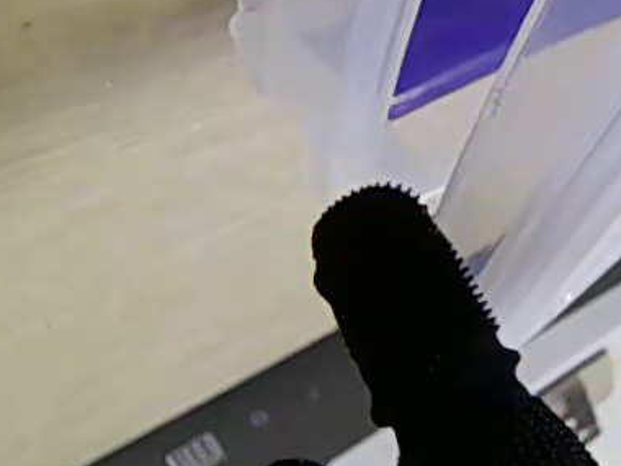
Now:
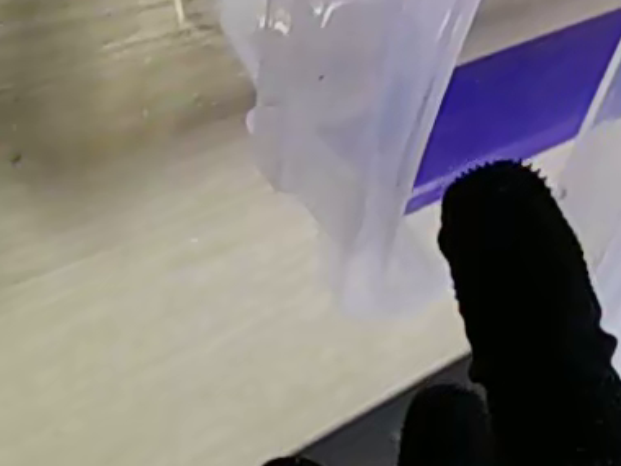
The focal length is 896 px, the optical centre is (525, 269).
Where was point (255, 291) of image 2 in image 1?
[249, 187]
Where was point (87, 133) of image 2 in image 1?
[96, 2]
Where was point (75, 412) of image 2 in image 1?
[68, 304]
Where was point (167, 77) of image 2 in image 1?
out of view
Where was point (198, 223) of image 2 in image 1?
[198, 109]
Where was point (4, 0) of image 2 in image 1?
out of view
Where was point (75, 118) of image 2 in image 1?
out of view
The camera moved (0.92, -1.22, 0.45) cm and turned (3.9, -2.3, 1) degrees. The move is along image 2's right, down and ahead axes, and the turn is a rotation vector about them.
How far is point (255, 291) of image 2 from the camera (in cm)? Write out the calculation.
Match in image 1: (249, 187)
Lens distortion: small
Without the rotation = (249, 187) rotated by (-3.9, 2.3, -1) degrees = (288, 253)
Disparity in y = 253 - 291 = -38 px
Pixels from centre = 253 - 269 = -16 px
Depth = (focal length * move down - pixels from centre * move ahead) / disparity = (896 * (-1.22) - (-16) * 0.45) / (-38) = (-1093.12 - (-7.2)) / (-38) = -1085.92 / (-38) = 28.6 cm
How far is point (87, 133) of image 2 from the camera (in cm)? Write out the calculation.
Match in image 1: (96, 2)
Lens distortion: small
Without the rotation = (96, 2) rotated by (-3.9, 2.3, -1) degrees = (142, 78)
Disparity in x = 142 - 87 = 55 px
Pixels from centre = 142 - 525 = -383 px
Depth = (focal length * move right - pixels from centre * move ahead) / disparity = (896 * 0.92 - (-383) * 0.45) / 55 = (824.32 - (-172.35)) / 55 = 996.67 / 55 = 18.1 cm
